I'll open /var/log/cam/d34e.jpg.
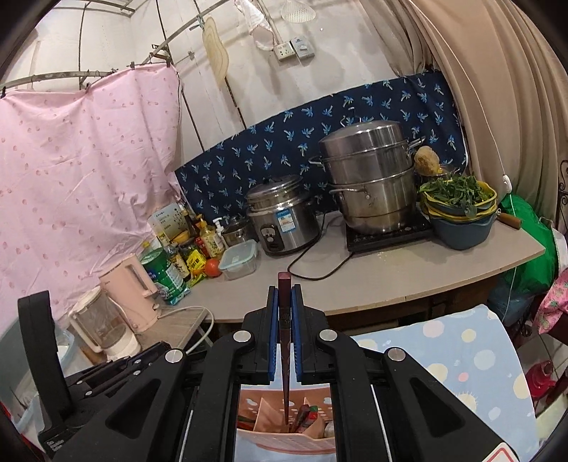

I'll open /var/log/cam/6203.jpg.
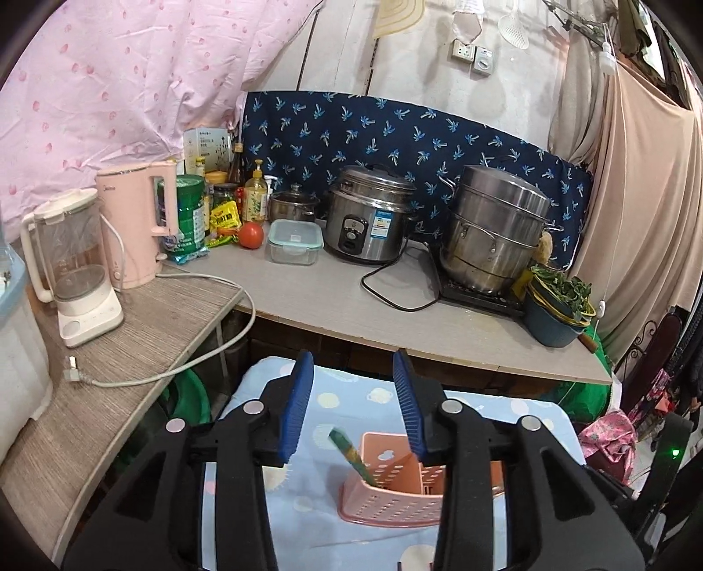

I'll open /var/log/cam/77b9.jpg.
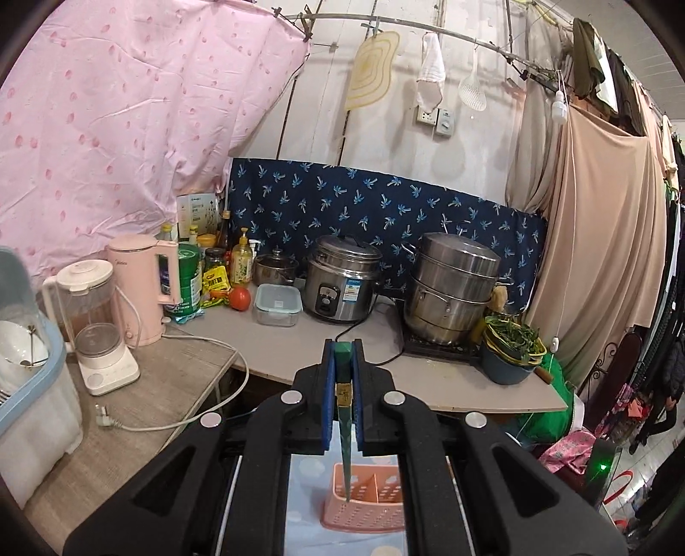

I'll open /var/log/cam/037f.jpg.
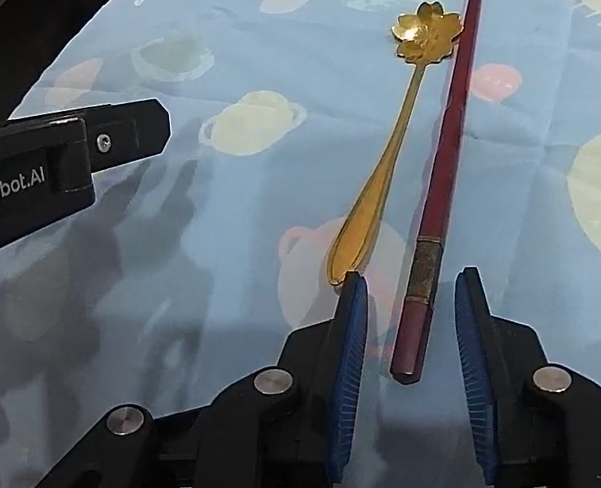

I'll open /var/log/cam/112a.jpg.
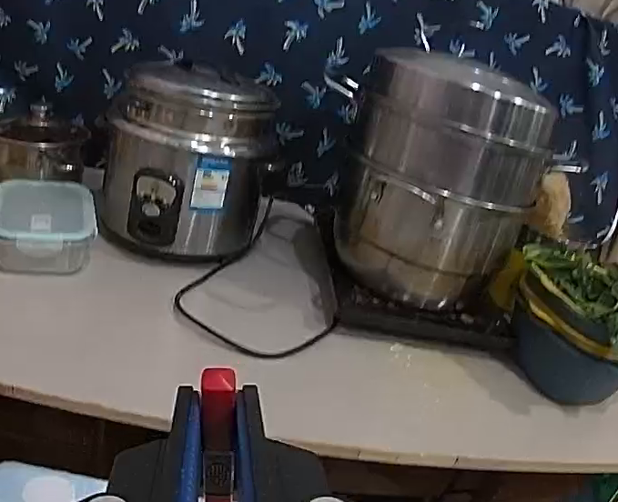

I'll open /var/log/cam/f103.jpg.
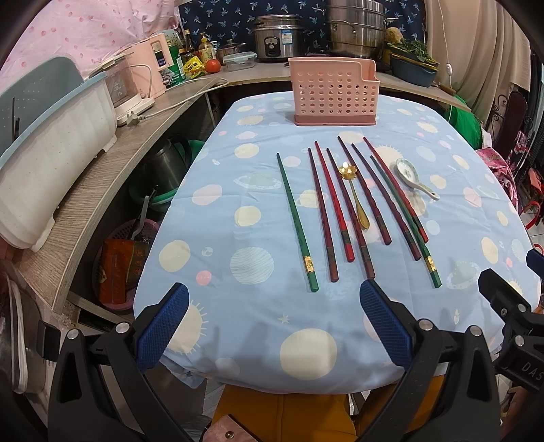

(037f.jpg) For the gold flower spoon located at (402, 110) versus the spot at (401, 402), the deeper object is the gold flower spoon located at (402, 110).
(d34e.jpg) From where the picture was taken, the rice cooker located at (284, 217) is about 754 mm away.
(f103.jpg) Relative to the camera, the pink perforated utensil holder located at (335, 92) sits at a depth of 341 mm.
